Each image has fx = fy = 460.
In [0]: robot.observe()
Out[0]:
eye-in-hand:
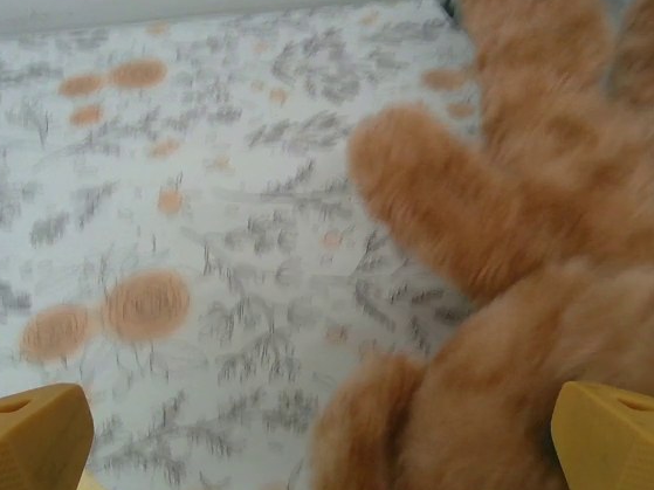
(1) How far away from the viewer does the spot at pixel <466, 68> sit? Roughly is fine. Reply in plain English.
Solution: 35 cm or so.
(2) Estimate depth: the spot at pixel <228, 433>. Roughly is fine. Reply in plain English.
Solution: 18 cm.
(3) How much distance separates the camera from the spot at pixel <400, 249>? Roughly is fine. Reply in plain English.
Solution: It's 24 cm away.
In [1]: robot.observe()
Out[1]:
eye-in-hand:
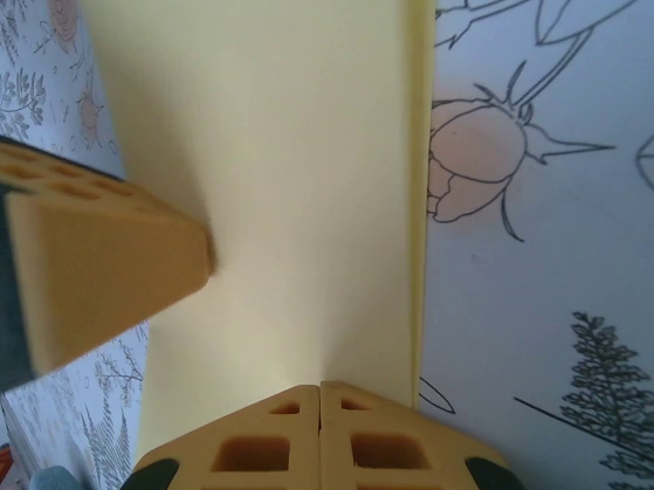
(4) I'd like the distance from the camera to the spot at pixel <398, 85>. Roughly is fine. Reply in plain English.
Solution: Maybe 7 cm.
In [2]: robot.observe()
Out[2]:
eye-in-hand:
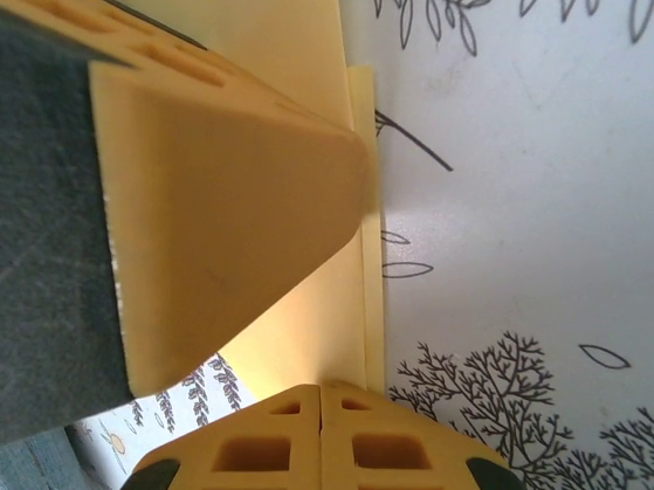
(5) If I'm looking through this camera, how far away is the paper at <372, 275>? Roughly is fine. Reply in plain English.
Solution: 8 cm from the camera.
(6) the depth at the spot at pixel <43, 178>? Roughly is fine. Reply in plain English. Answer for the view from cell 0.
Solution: About 27 cm.
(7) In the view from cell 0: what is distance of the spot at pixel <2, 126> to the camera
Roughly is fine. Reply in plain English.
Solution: Roughly 29 cm from the viewpoint.
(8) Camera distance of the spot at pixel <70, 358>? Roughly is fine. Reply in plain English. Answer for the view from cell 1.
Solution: I'd say 9 cm.
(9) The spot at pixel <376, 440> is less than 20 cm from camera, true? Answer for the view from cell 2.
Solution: yes
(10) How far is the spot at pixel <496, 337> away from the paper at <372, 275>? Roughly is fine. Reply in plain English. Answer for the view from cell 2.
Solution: I'd say 2 cm.
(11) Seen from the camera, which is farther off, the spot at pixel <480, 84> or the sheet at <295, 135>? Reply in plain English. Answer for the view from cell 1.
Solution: the sheet at <295, 135>
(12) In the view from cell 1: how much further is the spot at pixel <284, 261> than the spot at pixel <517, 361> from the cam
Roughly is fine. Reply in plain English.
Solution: The spot at pixel <284, 261> sits 3 cm further back.
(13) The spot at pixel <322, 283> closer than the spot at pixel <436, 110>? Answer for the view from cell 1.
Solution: no
